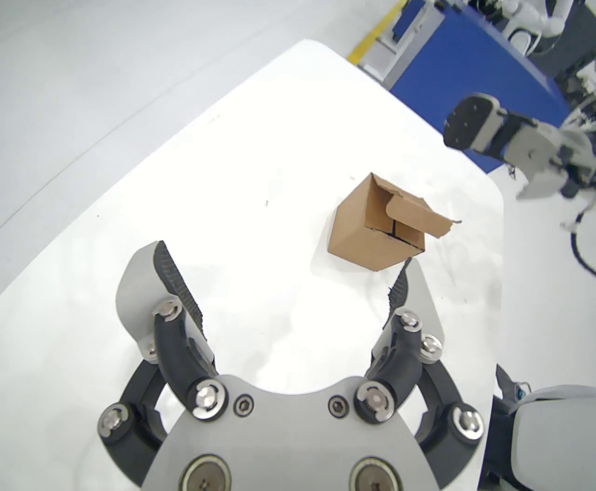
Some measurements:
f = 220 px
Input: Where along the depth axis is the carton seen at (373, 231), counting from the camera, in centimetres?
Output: Roughly 24.0 cm.
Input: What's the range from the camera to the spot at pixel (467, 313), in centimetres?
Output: About 35.2 cm from the camera.
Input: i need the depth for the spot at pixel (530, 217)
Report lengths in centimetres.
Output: About 210.8 cm from the camera.
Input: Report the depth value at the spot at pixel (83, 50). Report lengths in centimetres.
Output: Depth: 103.8 cm.
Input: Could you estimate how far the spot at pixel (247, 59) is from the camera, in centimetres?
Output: 140.6 cm, roughly.
